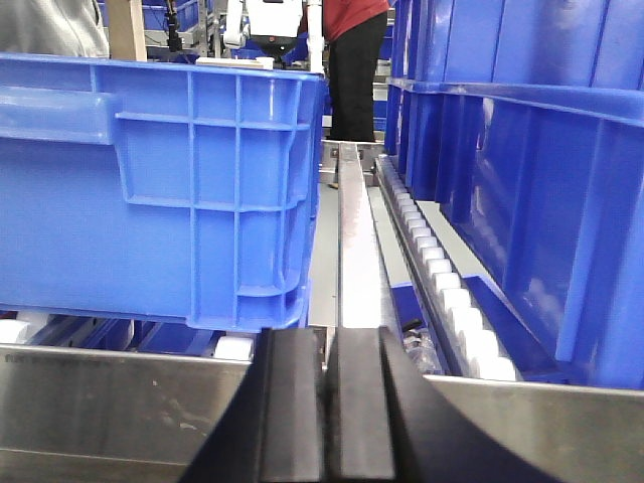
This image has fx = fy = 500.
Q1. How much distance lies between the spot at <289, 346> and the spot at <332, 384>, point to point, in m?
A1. The distance is about 0.011m.

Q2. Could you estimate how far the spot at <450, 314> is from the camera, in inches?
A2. Close to 15.3in.

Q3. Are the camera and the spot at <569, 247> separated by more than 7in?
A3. Yes.

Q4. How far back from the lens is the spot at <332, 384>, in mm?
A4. I'd say 90mm.

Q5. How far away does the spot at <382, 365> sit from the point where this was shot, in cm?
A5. Roughly 9.4cm.

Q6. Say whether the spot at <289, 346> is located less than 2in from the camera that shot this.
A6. No.

